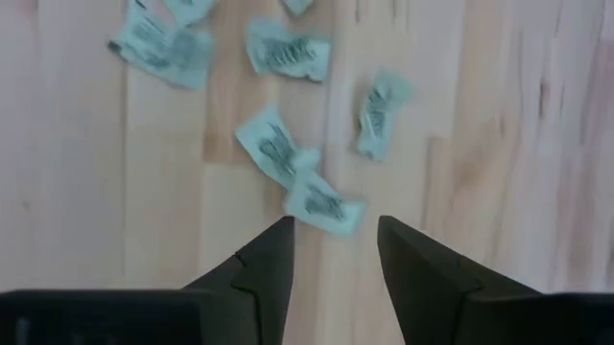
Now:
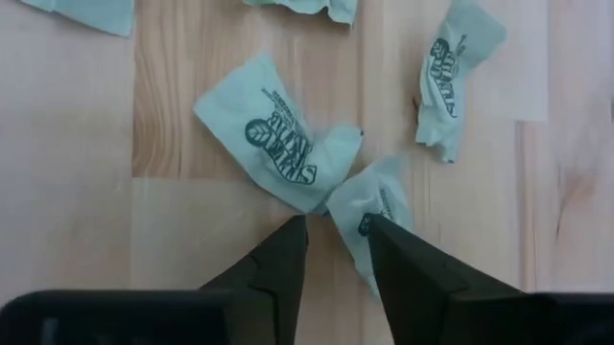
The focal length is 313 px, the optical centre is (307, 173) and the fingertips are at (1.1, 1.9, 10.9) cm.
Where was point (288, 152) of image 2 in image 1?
[281, 159]
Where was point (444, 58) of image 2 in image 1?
[377, 101]
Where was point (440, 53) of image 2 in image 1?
[375, 98]
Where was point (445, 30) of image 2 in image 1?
[378, 86]
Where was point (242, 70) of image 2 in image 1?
[259, 115]
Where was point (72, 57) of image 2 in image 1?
[176, 101]
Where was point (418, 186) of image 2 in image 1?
[357, 175]
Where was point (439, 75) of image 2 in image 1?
[374, 111]
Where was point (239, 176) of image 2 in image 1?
[256, 169]
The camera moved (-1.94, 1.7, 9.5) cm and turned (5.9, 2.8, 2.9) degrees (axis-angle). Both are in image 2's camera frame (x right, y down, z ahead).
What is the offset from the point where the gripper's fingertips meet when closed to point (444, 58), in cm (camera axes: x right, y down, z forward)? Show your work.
Same point in image 1: (377, 101)
Lens distortion: small
With the camera's turn undone = (377, 101) rotated by (-5.9, -2.8, -2.9) degrees = (357, 132)
Parallax in x = 357 - 444 = -87 px
Pixels from centre = 357 - 307 = 50 px
Depth = (focal length * move right - pixels from centre * move ahead) / parallax = (313 * (-1.94) - 50 * 9.5) / (-87) = (-607.22 - 475) / (-87) = -1082.22 / (-87) = 12.4 cm
Right of the camera = (x - centre x) * depth / focal length = (444 - 307) * 12.4 / 313 = 5.4 cm
Down from the camera = (y - centre y) * depth / focal length = (58 - 173) * 12.4 / 313 = -4.6 cm
From the fingertips = (right, down, depth) - fingertips = (5.4, -4.6, 12.4) - (1.1, 1.9, 10.9) = (4.3, -6.5, 1.5) cm
Would the fingertips close on that exact spot? no
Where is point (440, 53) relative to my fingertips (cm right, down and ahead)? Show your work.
Same point in image 1: (375, 98)
Lens distortion: small
With the camera's turn undone = (375, 98) rotated by (-5.9, -2.8, -2.9) degrees = (355, 129)
Parallax in x = 355 - 440 = -85 px
Pixels from centre = 355 - 307 = 48 px
Depth = (focal length * move right - pixels from centre * move ahead) / parallax = (313 * (-1.94) - 48 * 9.5) / (-85) = (-607.22 - 456) / (-85) = -1063.22 / (-85) = 12.5 cm
Right of the camera = (x - centre x) * depth / focal length = (440 - 307) * 12.5 / 313 = 5.3 cm
Down from the camera = (y - centre y) * depth / focal length = (53 - 173) * 12.5 / 313 = -4.8 cm
From the fingertips = (right, down, depth) - fingertips = (5.3, -4.8, 12.5) - (1.1, 1.9, 10.9) = (4.2, -6.7, 1.6) cm
Would the fingertips close on that exact spot? no
